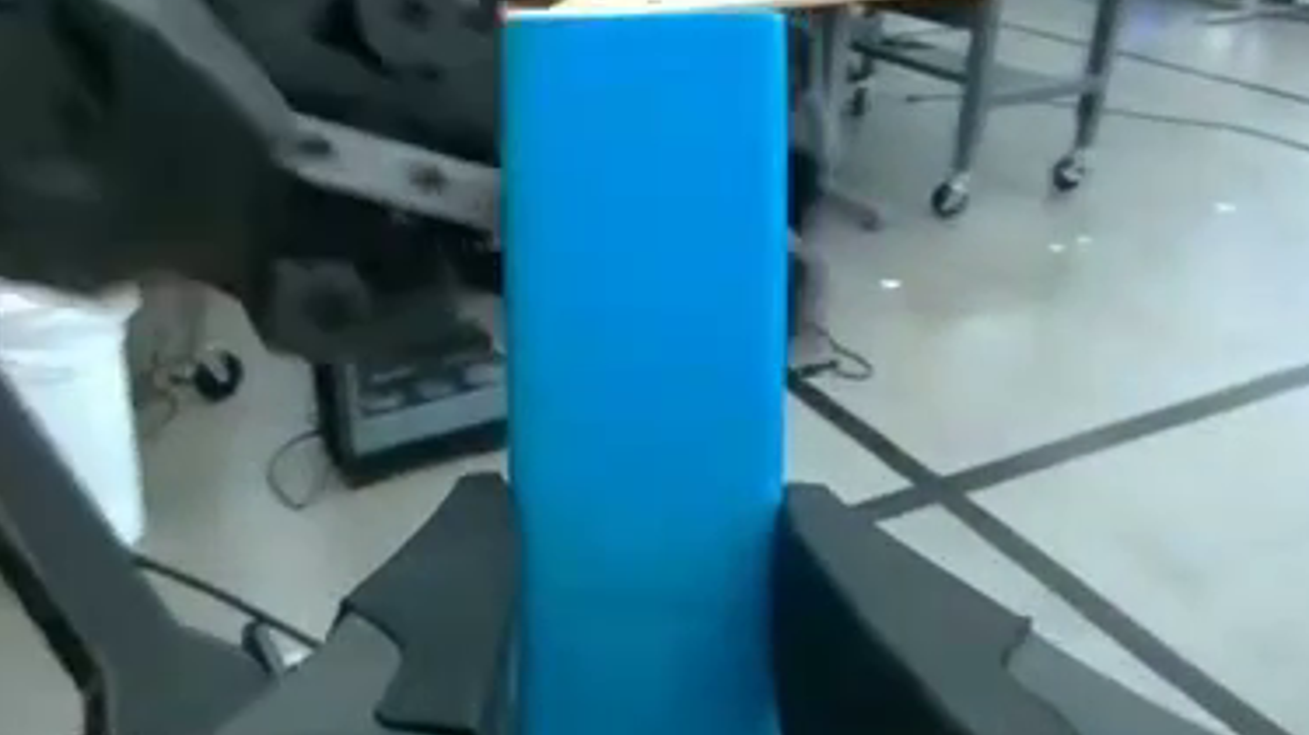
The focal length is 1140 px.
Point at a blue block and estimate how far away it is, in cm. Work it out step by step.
Position in the image: (645, 358)
Edge pixels: (512, 425), (782, 425)
Size in the image = 782 - 512 = 270 px
Real size ≈ 2.2 cm
Depth = focal length × real size / size in the image = 1140 × 2.2 / 270 = 9.3 cm
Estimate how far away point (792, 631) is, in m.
0.092
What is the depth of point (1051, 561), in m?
2.122
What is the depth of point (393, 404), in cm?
235.7
